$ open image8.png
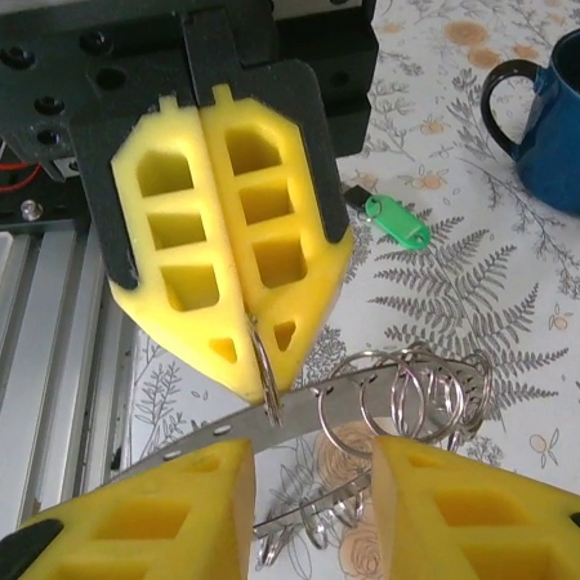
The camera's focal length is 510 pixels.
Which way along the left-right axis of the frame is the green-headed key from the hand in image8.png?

right

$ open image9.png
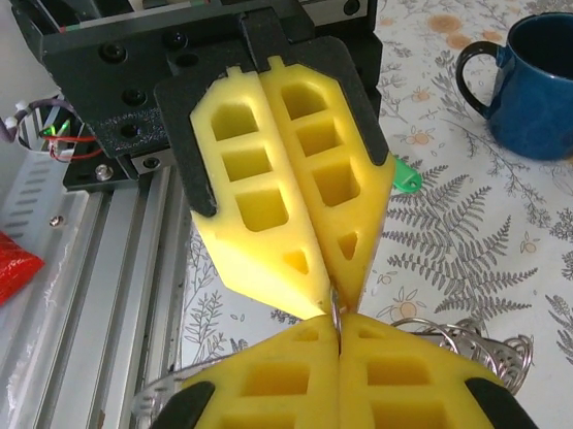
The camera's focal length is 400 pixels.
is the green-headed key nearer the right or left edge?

right

